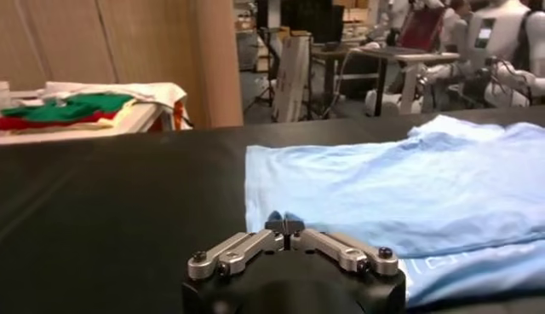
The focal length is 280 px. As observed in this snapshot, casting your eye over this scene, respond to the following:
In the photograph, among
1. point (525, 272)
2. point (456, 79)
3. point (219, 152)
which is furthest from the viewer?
point (456, 79)

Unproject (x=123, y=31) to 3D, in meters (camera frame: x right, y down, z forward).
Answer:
(-0.789, -0.669, 1.466)

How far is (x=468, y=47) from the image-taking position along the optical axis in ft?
5.743

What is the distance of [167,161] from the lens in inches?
18.22

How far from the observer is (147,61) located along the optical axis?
1.587m

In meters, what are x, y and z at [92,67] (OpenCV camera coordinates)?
(-1.013, -0.504, 1.553)

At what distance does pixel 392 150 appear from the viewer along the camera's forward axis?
17.46 inches

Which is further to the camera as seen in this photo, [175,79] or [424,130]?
[175,79]

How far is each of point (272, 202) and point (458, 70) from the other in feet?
7.085

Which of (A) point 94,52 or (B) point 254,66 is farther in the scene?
(B) point 254,66

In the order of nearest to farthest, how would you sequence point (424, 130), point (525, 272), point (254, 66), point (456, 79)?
point (525, 272), point (424, 130), point (456, 79), point (254, 66)

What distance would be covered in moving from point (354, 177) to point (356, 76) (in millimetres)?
3736

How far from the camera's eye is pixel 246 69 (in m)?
5.834

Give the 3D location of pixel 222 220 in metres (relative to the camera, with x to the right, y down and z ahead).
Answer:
(-0.059, 0.072, 0.325)

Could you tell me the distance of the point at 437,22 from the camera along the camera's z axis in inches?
61.99

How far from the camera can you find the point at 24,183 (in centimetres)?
41.2

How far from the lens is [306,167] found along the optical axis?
42.0cm

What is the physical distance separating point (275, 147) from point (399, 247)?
28.2 centimetres

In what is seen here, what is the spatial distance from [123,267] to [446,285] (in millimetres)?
289

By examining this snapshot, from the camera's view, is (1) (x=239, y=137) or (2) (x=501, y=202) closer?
(2) (x=501, y=202)

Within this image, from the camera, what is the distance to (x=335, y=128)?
572 mm

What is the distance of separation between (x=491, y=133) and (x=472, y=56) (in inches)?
62.88

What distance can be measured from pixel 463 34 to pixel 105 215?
7.372 ft
